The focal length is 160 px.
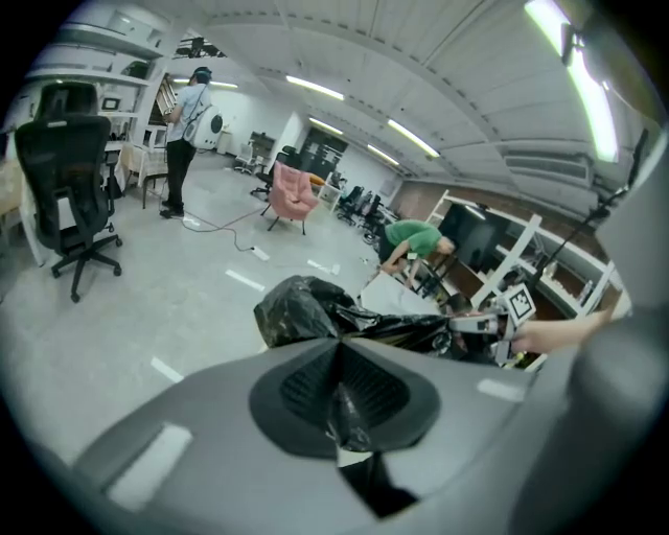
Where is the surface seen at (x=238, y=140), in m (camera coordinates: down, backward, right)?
(-3.873, -3.833, -3.119)

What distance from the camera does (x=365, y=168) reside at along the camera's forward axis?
4983 millimetres

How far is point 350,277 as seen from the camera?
213.2 cm

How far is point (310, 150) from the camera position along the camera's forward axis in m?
4.804

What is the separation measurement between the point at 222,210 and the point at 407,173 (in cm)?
564.2

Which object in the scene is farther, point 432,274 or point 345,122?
point 345,122

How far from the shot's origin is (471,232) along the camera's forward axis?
1.708 metres

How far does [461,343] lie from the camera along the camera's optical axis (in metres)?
0.286

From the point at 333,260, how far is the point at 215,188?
259.5cm

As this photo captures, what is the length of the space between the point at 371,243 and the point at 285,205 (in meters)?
2.584

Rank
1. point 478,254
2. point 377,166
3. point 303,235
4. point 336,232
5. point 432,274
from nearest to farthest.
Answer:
point 478,254 < point 432,274 < point 303,235 < point 336,232 < point 377,166

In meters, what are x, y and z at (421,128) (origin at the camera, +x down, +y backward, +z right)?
(-2.886, -2.549, 1.844)

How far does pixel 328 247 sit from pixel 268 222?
3.440 ft

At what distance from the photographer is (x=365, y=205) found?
14.921 ft

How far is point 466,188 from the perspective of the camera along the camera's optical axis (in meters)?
3.002

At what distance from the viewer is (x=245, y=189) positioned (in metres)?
2.985

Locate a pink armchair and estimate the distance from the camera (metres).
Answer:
[293, 187], 2.359 metres
